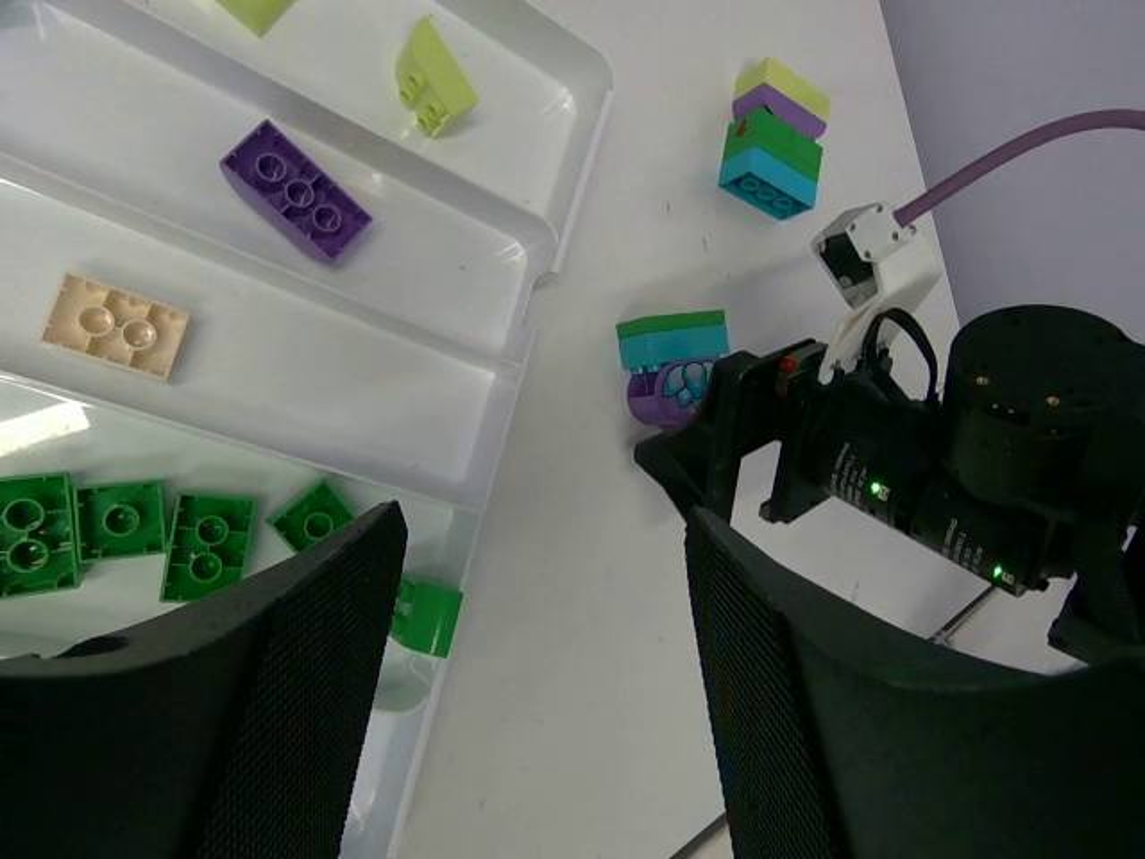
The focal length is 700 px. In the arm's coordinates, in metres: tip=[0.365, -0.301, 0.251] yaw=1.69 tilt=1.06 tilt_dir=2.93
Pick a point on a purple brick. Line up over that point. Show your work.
Purple brick: pixel (269, 170)
Spot straight below the gripper: (330, 503)
Offset right in the image: about -0.039 m
Offset up in the image: about 0.156 m
Image right, in the arm's axes = (cos(yaw), sin(yaw)) = (cos(1.69), sin(1.69)) = (-0.119, 0.993)
Image up, in the arm's axes = (-sin(yaw), cos(yaw)) = (-0.993, -0.119)
Move = offset right * image right + offset up * image up = -0.039 * (-0.119, 0.993) + 0.156 * (-0.993, -0.119) = (-0.150, -0.057) m
New position = tip + move = (0.365, -0.301) + (-0.150, -0.057) = (0.215, -0.358) m
Length of the move = sqrt((-0.150)^2 + (-0.057)^2) = 0.160 m
Lined up already (within 0.02 m)? 0.160 >= 0.02, so no
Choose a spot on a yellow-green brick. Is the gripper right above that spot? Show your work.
Yellow-green brick: pixel (770, 72)
Spot straight below the gripper: (330, 503)
Offset right in the image: about 0.271 m
Offset up in the image: about 0.295 m
Image right, in the arm's axes = (cos(yaw), sin(yaw)) = (cos(1.69), sin(1.69)) = (-0.119, 0.993)
Image up, in the arm's axes = (-sin(yaw), cos(yaw)) = (-0.993, -0.119)
Move = offset right * image right + offset up * image up = 0.271 * (-0.119, 0.993) + 0.295 * (-0.993, -0.119) = (-0.325, 0.234) m
New position = tip + move = (0.365, -0.301) + (-0.325, 0.234) = (0.040, -0.067) m
Length of the move = sqrt((-0.325)^2 + 0.234^2) = 0.400 m
Lined up (within 0.02 m)? 0.400 >= 0.02, so no
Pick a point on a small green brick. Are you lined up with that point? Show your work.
Small green brick: pixel (764, 133)
Spot straight below the gripper: (330, 503)
Offset right in the image: about 0.266 m
Offset up in the image: about 0.250 m
Image right, in the arm's axes = (cos(yaw), sin(yaw)) = (cos(1.69), sin(1.69)) = (-0.119, 0.993)
Image up, in the arm's axes = (-sin(yaw), cos(yaw)) = (-0.993, -0.119)
Move = offset right * image right + offset up * image up = 0.266 * (-0.119, 0.993) + 0.250 * (-0.993, -0.119) = (-0.280, 0.234) m
New position = tip + move = (0.365, -0.301) + (-0.280, 0.234) = (0.085, -0.067) m
Length of the move = sqrt((-0.280)^2 + 0.234^2) = 0.365 m
Lined up (within 0.02 m)? 0.365 >= 0.02, so no
